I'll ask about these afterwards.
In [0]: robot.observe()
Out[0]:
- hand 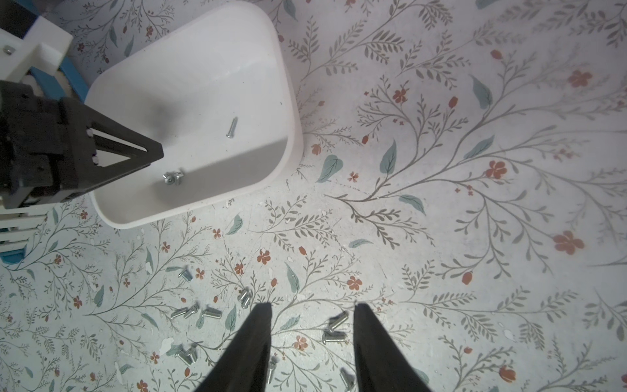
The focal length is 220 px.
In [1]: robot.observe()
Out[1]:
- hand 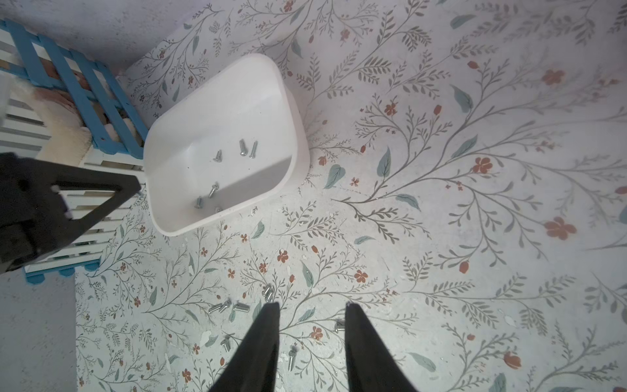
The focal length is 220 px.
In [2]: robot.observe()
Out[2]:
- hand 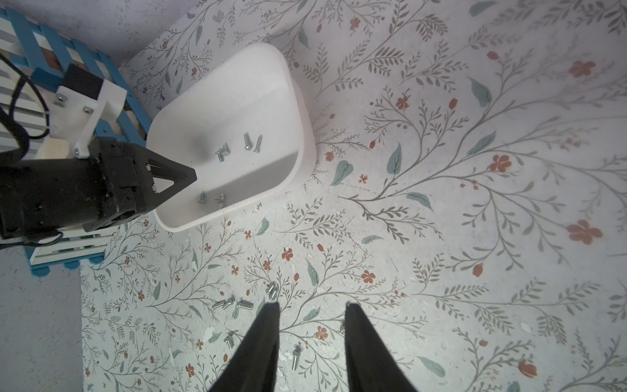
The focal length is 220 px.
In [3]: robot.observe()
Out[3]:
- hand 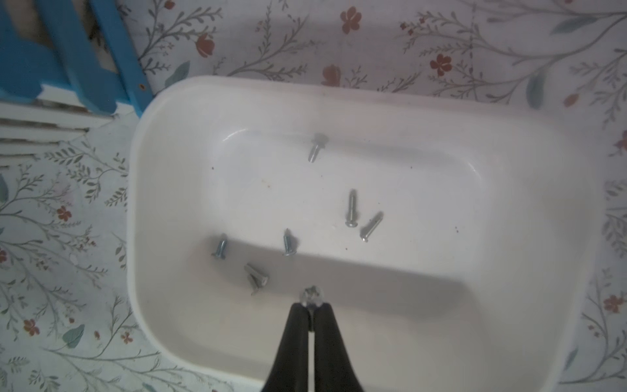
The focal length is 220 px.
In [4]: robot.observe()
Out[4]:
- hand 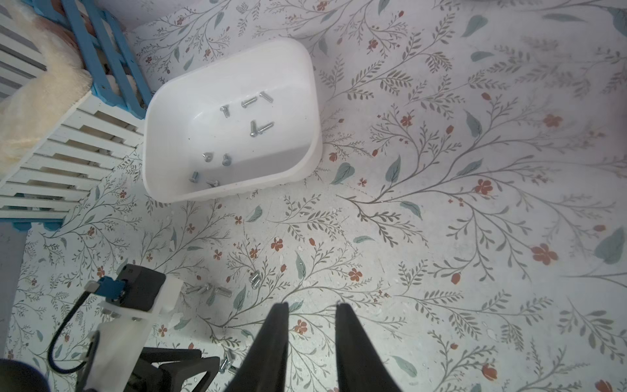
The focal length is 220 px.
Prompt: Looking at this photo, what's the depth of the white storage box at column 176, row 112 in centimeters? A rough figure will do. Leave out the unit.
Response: 34

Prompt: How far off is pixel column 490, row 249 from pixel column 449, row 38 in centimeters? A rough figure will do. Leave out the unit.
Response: 24

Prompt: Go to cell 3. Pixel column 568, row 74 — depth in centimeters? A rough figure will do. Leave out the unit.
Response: 16

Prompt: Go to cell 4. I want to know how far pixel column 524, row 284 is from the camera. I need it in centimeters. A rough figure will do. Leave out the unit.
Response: 21

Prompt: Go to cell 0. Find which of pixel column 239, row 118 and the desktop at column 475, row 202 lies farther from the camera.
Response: pixel column 239, row 118

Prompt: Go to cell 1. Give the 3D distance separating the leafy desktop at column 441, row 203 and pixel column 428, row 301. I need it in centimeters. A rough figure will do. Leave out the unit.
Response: 10

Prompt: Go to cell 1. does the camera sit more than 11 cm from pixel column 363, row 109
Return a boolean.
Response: True

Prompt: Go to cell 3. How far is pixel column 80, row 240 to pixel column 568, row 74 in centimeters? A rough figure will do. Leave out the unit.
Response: 43

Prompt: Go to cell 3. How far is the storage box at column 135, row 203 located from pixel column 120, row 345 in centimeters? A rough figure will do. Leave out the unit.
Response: 19

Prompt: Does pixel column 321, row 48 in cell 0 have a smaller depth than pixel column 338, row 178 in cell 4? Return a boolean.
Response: True

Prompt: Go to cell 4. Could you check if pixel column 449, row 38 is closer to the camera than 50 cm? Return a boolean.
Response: True

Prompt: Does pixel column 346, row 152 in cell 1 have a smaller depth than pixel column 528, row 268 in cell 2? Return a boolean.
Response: False

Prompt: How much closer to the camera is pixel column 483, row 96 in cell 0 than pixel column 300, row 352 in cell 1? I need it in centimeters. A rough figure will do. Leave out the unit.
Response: 8

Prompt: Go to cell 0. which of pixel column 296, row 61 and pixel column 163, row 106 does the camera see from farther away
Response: pixel column 163, row 106

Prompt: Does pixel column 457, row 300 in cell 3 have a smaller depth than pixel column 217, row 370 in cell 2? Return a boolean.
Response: True

